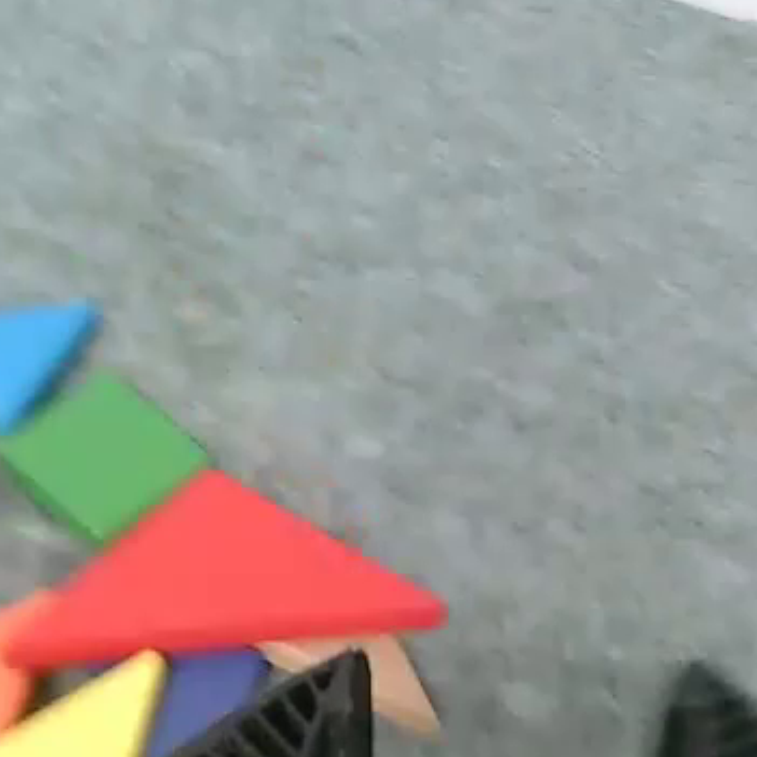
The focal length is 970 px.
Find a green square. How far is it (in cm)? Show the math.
Position in the image: (100, 456)
Edges: (38, 503), (160, 407)
Apparent size = √((160 − 38)² + (503 − 407)²) = 155 px
Physical size ≈ 3.5 cm
Depth = focal length × physical size ÷ apparent size = 970 × 3.5 ÷ 155 = 21.9 cm
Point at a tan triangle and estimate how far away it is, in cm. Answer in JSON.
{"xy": [397, 689], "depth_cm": 22.1}
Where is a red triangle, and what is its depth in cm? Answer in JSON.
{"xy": [221, 570], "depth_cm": 20.9}
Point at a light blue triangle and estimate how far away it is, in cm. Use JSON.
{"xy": [18, 352], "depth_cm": 22.8}
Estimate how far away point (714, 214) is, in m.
0.33
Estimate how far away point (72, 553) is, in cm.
21.7
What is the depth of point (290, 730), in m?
0.11
